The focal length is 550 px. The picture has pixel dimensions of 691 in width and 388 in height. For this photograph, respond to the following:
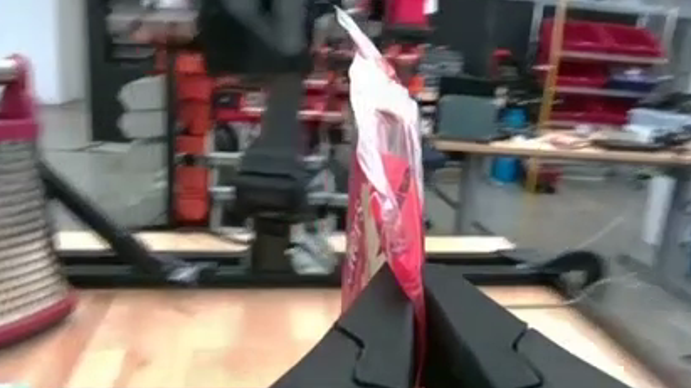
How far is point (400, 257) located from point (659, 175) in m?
3.461

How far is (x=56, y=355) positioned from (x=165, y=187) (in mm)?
2277

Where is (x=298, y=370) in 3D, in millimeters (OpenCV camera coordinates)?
(-5, 21, 64)

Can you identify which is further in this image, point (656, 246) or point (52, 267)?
point (656, 246)

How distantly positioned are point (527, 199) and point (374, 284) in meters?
4.327

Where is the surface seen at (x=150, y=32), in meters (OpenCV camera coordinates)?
(-0.114, -0.094, 0.316)

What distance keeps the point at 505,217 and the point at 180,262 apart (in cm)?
332.1

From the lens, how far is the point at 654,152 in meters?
2.413

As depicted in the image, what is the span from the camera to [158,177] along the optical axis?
2.721 meters

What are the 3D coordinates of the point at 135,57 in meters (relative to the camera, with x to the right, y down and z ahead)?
(-0.126, -0.082, 0.325)

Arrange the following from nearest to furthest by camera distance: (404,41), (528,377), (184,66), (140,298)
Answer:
(528,377) < (140,298) < (404,41) < (184,66)

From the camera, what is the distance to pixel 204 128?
2.579m

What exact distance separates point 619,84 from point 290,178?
4.572 metres

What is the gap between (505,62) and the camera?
462.1 cm

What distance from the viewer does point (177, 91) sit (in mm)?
2521

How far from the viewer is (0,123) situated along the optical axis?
47.6 centimetres

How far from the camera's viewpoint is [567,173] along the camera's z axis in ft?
15.608

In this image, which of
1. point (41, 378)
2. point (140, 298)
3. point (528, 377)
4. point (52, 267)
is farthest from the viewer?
point (140, 298)

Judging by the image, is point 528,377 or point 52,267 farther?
point 52,267

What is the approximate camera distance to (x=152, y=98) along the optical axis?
8.517 feet

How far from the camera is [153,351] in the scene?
0.513 meters

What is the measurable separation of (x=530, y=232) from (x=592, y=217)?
2.430 ft

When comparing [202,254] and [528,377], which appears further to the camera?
[202,254]
